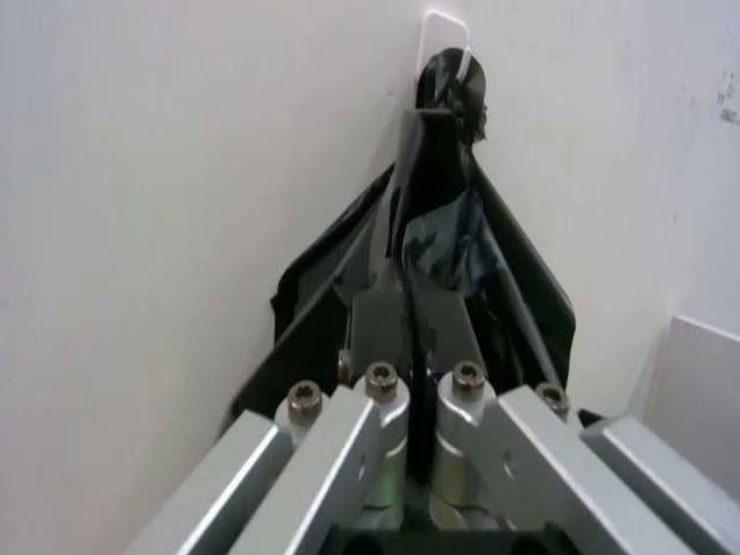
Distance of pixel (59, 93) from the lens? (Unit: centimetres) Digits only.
24.2
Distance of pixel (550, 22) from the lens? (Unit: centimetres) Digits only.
40.7
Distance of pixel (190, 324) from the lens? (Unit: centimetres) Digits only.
30.1
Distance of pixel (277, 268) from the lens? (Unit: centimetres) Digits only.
32.4
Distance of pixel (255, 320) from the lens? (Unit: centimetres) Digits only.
32.3
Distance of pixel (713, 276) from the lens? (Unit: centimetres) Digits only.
65.4
